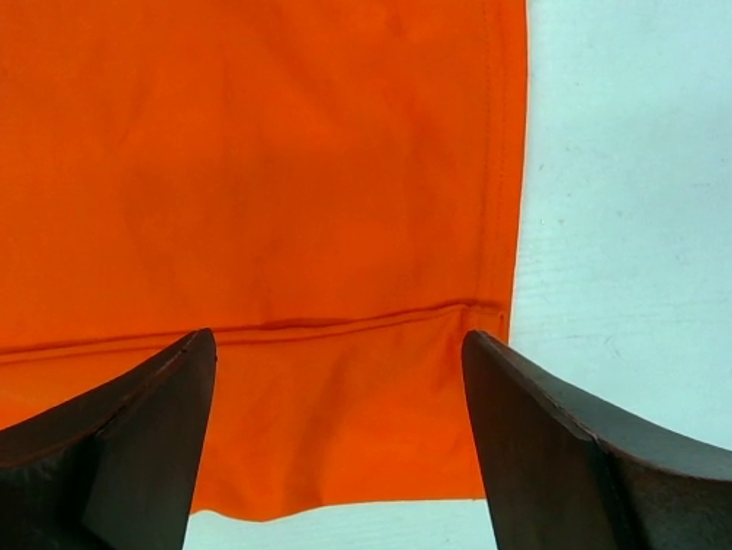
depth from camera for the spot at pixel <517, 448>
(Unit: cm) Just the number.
10.4
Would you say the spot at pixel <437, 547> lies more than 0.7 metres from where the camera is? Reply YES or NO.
NO
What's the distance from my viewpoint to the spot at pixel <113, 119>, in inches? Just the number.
9.3
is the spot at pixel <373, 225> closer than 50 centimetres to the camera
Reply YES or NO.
YES
